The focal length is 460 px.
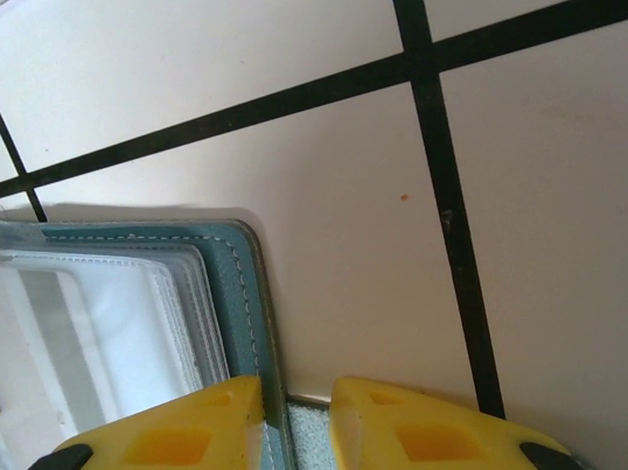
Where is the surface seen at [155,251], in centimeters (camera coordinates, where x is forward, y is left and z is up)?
(8.7, 3.0, -0.3)

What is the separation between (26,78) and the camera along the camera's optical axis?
3.78 inches

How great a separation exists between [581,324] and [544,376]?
11 millimetres

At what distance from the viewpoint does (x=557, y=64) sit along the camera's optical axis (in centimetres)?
5.5

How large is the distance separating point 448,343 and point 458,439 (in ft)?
0.047

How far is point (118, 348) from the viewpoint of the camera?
0.097m

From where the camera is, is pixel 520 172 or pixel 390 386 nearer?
pixel 520 172

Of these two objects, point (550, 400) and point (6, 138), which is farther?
point (6, 138)

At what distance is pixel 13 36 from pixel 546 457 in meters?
0.121

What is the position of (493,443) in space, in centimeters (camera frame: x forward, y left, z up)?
(6.5, -2.5, -2.9)

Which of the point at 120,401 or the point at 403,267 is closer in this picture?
the point at 403,267

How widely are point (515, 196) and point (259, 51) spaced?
43 mm

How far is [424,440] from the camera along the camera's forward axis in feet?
0.236

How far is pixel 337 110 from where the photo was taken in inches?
2.72

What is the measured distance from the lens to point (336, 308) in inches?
3.28

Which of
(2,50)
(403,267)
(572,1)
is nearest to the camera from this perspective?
(572,1)

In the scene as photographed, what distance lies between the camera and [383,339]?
0.267ft

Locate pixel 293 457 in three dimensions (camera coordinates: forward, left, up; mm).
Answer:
(103, 5, -50)

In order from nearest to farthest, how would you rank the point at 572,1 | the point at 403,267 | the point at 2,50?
the point at 572,1 → the point at 403,267 → the point at 2,50

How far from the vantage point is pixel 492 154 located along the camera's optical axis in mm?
62

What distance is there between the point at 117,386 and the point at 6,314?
38 mm

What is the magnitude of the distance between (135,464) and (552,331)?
6.1cm

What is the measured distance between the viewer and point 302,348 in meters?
0.091
